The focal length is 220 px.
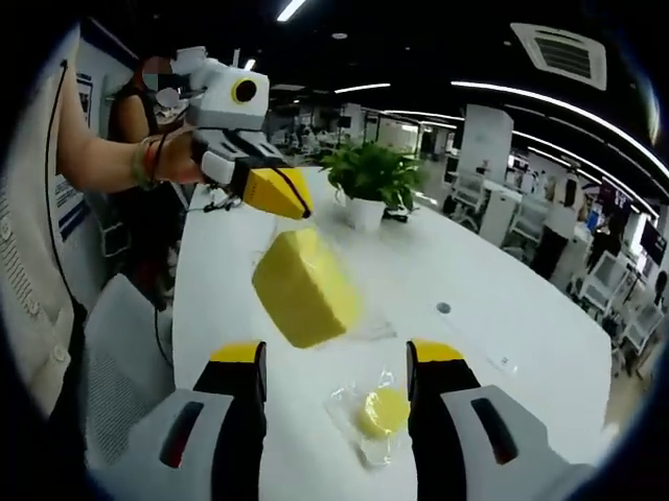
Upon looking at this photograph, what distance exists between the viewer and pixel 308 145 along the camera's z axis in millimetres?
5298

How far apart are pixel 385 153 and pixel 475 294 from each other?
1.698 feet

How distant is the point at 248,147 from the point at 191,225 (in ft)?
2.500

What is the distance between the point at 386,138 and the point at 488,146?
2751 millimetres

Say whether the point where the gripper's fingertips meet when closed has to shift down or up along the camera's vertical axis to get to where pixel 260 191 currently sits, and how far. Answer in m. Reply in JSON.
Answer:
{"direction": "up", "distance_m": 0.095}

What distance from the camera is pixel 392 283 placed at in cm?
56.5

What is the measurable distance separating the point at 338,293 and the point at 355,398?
25.4 cm

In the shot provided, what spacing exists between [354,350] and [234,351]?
337 millimetres

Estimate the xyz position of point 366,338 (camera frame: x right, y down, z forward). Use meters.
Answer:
(0.060, 0.180, 0.406)

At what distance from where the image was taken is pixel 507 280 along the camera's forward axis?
0.598 meters

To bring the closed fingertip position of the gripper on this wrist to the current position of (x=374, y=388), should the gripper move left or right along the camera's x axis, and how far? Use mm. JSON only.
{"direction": "right", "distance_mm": 54}

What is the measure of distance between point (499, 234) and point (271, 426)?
3180 mm

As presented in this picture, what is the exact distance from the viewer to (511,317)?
446 mm

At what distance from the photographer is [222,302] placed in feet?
1.468

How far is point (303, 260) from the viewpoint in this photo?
15.6 cm

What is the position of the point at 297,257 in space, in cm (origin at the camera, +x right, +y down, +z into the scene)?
(-2.7, 0.7, 15.7)

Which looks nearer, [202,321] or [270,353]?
[270,353]

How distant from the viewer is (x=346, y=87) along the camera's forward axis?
15.100ft

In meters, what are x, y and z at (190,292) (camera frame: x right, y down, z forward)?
(-0.359, 0.113, 0.454)

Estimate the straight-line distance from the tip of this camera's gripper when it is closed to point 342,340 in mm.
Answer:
299

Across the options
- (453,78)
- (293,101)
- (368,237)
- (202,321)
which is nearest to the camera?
(202,321)

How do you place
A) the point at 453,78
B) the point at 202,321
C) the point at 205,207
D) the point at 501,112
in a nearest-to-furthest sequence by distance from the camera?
1. the point at 202,321
2. the point at 205,207
3. the point at 453,78
4. the point at 501,112

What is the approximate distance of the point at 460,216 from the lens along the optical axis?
9.724 feet

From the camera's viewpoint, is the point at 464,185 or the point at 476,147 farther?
the point at 476,147

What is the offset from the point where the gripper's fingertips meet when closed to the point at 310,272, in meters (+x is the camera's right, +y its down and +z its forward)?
(-0.029, -0.037, 0.026)

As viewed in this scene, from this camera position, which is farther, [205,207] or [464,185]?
[464,185]

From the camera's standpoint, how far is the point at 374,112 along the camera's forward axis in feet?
17.107
